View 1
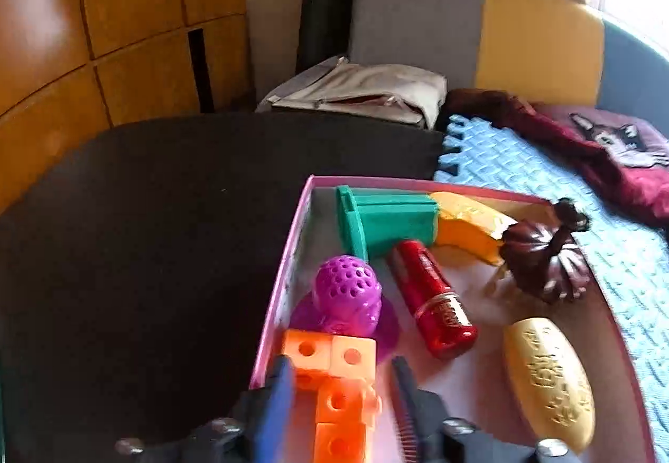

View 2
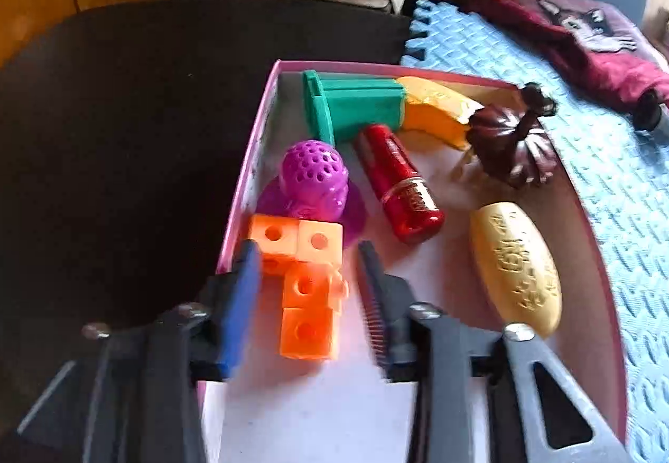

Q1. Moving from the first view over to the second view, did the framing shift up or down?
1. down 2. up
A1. 1

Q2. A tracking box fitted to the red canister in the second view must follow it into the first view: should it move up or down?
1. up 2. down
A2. 2

